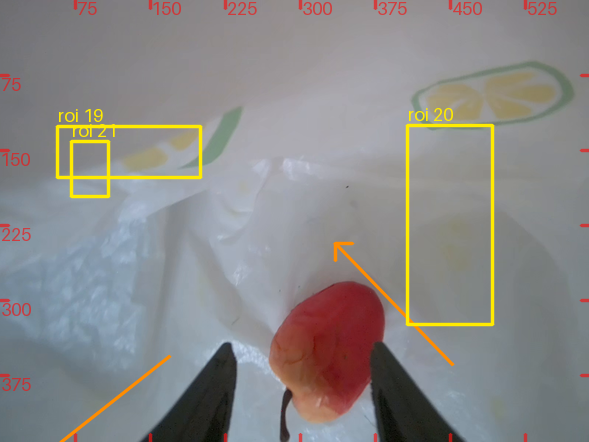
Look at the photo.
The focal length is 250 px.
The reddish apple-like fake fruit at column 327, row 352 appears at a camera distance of 0.133 metres.
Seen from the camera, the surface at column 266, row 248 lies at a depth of 0.185 metres.
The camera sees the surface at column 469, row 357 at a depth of 0.152 metres.
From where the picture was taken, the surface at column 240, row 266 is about 0.185 metres away.
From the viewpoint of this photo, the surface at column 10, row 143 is 0.245 metres away.
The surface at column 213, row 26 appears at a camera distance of 0.254 metres.
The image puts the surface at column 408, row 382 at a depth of 0.072 metres.
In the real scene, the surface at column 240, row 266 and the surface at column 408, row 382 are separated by 0.134 metres, point to point.
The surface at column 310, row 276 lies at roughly 0.176 metres from the camera.
